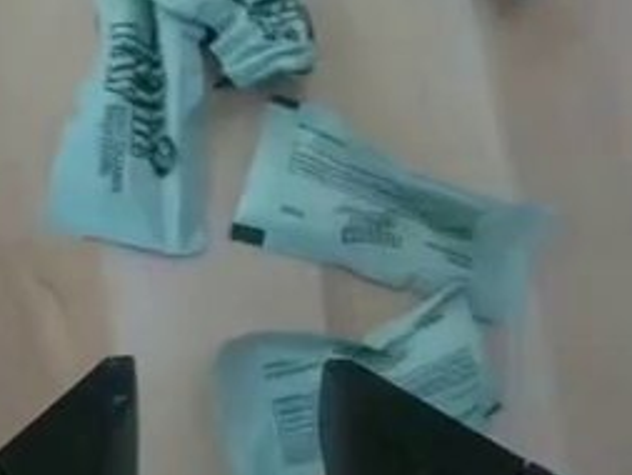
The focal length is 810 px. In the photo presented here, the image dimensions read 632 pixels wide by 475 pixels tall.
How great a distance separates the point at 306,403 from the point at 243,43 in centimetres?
7.3

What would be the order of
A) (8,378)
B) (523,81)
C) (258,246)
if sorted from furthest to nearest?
(523,81), (258,246), (8,378)

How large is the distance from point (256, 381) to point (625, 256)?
88 millimetres

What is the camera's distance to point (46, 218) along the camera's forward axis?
0.153 meters

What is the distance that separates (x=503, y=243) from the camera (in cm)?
18.1

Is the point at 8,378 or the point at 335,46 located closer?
the point at 8,378

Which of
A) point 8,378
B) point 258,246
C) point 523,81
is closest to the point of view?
point 8,378

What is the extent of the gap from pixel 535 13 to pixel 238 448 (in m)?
0.121

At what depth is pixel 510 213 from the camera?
0.182 m

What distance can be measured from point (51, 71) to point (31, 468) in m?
0.111

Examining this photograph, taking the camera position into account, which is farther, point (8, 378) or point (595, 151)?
point (595, 151)

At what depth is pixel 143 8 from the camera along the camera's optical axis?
163 millimetres

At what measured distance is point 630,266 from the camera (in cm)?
19.1

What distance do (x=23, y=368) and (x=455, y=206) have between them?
94 millimetres

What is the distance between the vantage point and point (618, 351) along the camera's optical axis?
18.5cm

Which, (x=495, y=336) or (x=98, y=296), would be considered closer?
(x=98, y=296)

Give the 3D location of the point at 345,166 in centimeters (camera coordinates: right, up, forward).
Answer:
(0.5, 1.5, 17.1)

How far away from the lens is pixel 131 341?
15.3 centimetres

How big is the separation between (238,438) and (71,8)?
95 mm

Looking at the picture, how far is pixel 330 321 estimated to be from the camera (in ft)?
0.548

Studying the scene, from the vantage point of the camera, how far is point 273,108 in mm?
170

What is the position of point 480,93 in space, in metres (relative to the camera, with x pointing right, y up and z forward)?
(0.035, 0.032, 0.190)

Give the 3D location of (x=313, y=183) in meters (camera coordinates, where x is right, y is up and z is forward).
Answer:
(-0.001, 0.011, 0.168)
